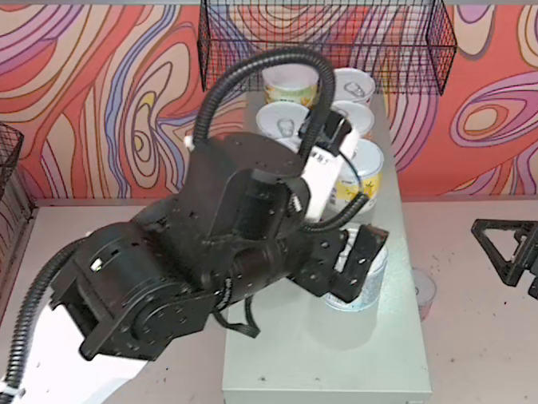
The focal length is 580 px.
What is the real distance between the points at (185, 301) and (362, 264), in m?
0.175
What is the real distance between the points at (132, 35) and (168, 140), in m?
0.223
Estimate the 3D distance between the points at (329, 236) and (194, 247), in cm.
13.1
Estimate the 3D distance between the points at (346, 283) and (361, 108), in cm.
35.9
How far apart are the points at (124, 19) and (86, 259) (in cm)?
73.4
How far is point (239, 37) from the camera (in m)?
1.012
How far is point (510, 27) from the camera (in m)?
1.004
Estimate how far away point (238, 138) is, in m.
0.391
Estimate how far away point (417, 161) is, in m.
1.214
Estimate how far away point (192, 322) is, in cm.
38.9
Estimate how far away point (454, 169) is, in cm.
123.1
